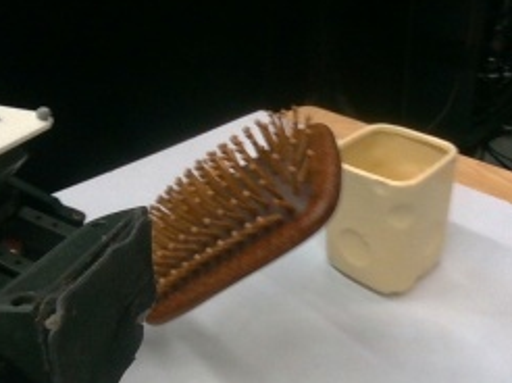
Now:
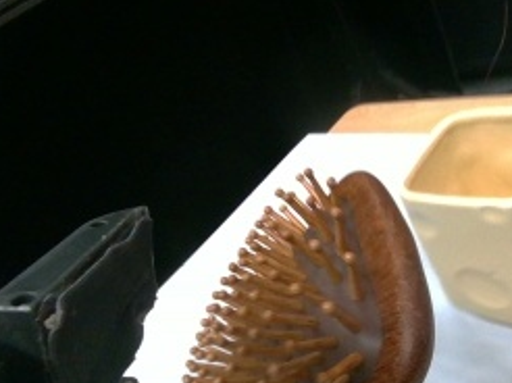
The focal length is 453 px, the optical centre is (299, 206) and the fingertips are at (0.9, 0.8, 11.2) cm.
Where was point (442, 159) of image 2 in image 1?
[361, 152]
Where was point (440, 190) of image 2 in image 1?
[352, 170]
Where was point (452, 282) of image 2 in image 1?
[335, 238]
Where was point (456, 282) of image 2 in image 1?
[338, 238]
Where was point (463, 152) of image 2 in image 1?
[377, 154]
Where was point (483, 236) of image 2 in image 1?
[370, 203]
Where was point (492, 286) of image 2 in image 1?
[361, 246]
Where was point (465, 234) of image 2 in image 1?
[358, 199]
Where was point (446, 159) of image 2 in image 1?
[364, 154]
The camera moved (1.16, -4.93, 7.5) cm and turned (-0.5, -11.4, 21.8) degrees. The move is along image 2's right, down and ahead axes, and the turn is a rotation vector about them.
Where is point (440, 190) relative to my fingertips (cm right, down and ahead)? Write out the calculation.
Match in image 1: (352, 170)
Lens distortion: small
Corrected for the turn = (352, 170) rotated by (0.5, 11.4, -21.8) degrees = (426, 129)
Parallax in y = 129 − 190 = -61 px
Pixels from centre = 129 − 206 = -77 px
Depth = (focal length × move down − pixels from centre × move ahead) / parallax = (453 × (-4.93) − (-77) × 7.5) / (-61) = (-2233.29 − (-577.5)) / (-61) = -1655.79 / (-61) = 27.1 cm
Right of the camera = (x − centre x) × depth / focal length = (440 − 299) × 27.1 / 453 = 8.4 cm
Down from the camera = (y − centre y) × depth / focal length = (190 − 206) × 27.1 / 453 = -1.0 cm
Offset = (right, down, depth) − fingertips = (8.4, -1.0, 27.1) − (0.9, 0.8, 11.2) = (7.5, -1.8, 15.9) cm
Between the fingers? no
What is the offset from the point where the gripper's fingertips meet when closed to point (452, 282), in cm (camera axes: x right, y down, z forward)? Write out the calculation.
Match in image 1: (335, 238)
Lens distortion: small
Corrected for the turn = (335, 238) rotated by (0.5, 11.4, -21.8) degrees = (435, 202)
Parallax in y = 202 − 282 = -80 px
Pixels from centre = 202 − 206 = -4 px
Depth = (focal length × move down − pixels from centre × move ahead) / parallax = (453 × (-4.93) − (-4) × 7.5) / (-80) = (-2233.29 − (-30)) / (-80) = -2203.29 / (-80) = 27.5 cm
Right of the camera = (x − centre x) × depth / focal length = (452 − 299) × 27.5 / 453 = 9.3 cm
Down from the camera = (y − centre y) × depth / focal length = (282 − 206) × 27.5 / 453 = 4.6 cm
Offset = (right, down, depth) − fingertips = (9.3, 4.6, 27.5) − (0.9, 0.8, 11.2) = (8.4, 3.8, 16.3) cm
Between the fingers? no
